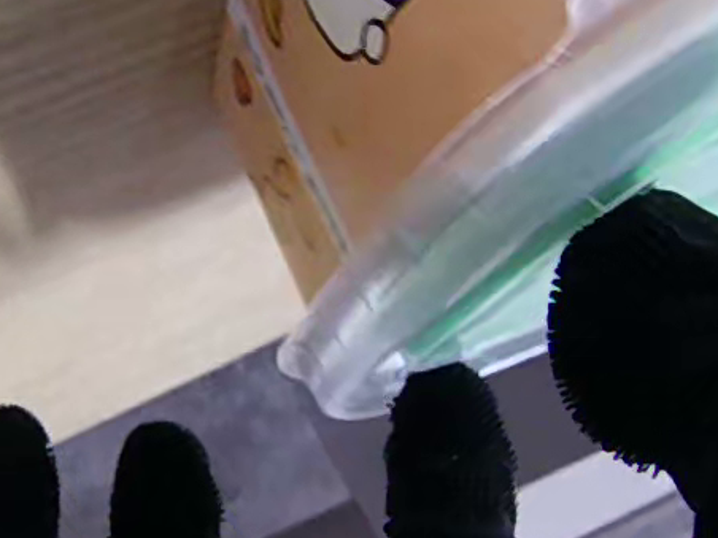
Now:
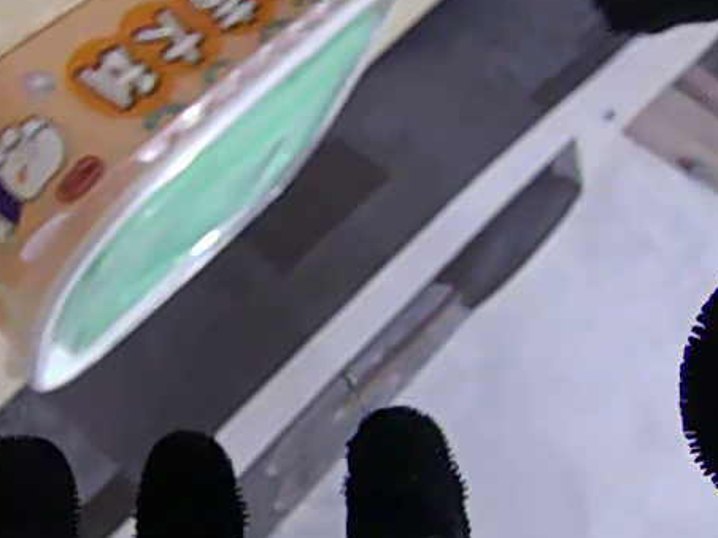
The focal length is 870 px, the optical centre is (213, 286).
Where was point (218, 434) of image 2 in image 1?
[503, 496]
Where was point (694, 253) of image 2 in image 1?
out of view
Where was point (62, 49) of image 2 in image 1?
out of view
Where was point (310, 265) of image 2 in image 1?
hidden
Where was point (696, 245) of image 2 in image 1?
out of view
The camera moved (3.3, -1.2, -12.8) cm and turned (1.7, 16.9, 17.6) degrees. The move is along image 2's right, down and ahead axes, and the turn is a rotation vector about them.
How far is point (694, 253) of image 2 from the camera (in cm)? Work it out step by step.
Same point in image 1: out of view, so can't triangulate
Estimated depth ≈ 63.0 cm
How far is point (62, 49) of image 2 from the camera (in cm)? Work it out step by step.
Same point in image 1: out of view, so can't triangulate
Estimated depth ≈ 22.7 cm
